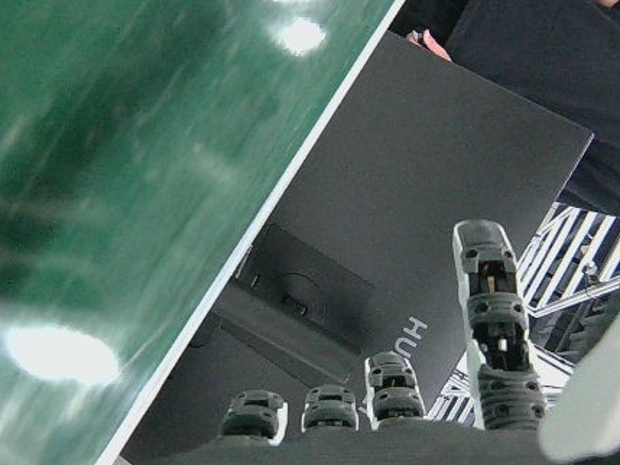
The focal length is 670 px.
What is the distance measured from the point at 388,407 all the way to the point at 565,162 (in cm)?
41.7

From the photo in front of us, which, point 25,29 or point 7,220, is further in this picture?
point 7,220

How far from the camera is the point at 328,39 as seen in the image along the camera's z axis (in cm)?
24.1

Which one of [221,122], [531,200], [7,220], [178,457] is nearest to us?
[178,457]

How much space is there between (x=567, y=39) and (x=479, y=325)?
4.214 feet

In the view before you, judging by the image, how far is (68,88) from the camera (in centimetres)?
12.8

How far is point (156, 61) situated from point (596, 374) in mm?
114

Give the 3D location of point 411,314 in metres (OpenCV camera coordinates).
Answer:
(0.094, 0.076, 0.617)

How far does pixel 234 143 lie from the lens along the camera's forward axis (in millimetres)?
212

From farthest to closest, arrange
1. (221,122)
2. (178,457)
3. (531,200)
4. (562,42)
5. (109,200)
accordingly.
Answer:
(562,42) → (531,200) → (221,122) → (109,200) → (178,457)

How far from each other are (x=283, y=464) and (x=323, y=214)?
1.822ft

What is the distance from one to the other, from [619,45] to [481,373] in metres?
1.32

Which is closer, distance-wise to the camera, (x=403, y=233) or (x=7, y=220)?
(x=7, y=220)

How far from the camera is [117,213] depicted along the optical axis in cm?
16.9

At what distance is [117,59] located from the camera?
137mm

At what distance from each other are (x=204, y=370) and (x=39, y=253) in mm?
564

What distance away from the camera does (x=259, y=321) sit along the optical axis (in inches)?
22.59

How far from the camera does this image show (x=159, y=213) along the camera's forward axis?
0.19 metres

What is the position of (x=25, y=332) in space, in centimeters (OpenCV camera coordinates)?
(-6.6, 2.3, 15.9)

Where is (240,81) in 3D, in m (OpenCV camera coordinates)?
(-0.019, -0.043, 0.193)

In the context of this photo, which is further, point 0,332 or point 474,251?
point 474,251

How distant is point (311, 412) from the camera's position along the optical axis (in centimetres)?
20.9

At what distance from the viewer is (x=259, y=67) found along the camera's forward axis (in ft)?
0.65
